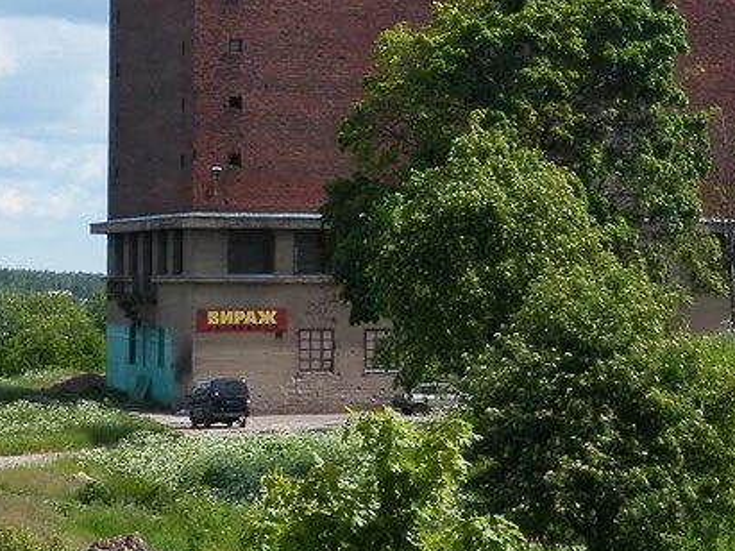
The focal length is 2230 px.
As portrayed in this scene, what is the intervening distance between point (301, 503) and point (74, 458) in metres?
30.6

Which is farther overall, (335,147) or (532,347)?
(335,147)

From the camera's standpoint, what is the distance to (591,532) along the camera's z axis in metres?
32.0

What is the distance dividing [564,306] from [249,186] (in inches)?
1767

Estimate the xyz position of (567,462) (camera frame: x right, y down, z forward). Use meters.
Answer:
(2.78, 2.59, 31.00)

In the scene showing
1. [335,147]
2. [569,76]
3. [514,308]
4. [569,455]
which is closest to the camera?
[569,455]

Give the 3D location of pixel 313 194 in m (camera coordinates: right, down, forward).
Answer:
(-1.85, -2.83, 77.51)

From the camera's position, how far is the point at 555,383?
1259 inches

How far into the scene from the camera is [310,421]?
236ft

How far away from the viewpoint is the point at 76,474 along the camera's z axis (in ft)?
149

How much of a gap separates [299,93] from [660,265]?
78.4ft

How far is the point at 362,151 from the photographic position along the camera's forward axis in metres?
61.1

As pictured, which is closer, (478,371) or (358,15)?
(478,371)

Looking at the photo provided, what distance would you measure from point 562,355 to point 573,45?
27994mm

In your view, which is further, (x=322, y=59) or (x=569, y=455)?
(x=322, y=59)

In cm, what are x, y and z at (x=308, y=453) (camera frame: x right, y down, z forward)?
(-122, 373, 4731)

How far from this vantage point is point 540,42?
58837 millimetres

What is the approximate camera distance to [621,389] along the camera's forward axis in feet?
105

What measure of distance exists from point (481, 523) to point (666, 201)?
4186 centimetres

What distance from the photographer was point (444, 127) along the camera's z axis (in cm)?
5817

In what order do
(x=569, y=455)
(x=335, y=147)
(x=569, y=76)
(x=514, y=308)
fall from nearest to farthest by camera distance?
(x=569, y=455), (x=514, y=308), (x=569, y=76), (x=335, y=147)

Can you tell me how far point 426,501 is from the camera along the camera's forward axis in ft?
60.5

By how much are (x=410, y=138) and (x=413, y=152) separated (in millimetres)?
2788
